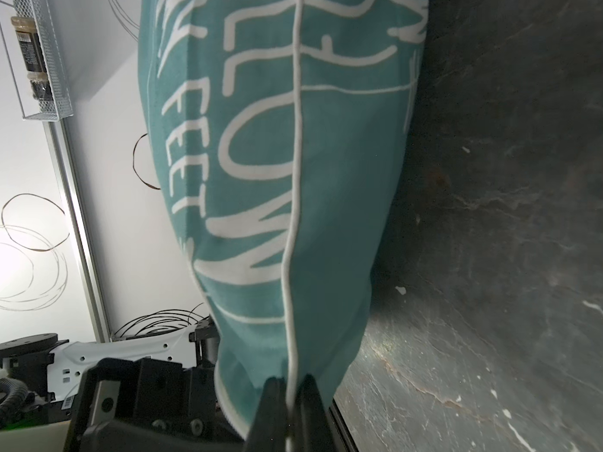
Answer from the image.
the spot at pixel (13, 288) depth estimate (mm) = 624
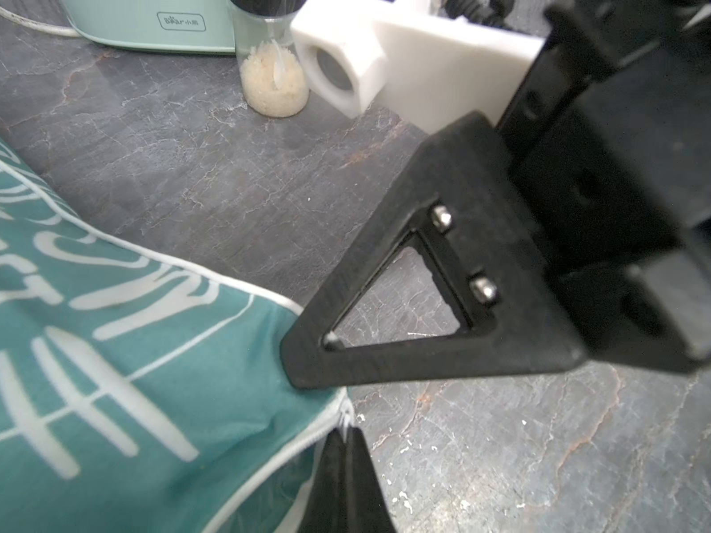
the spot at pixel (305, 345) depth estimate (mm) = 92
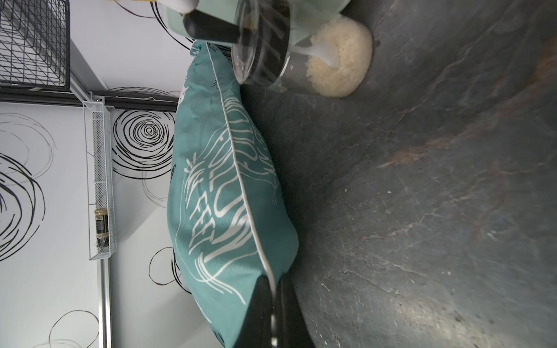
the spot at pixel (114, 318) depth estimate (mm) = 638
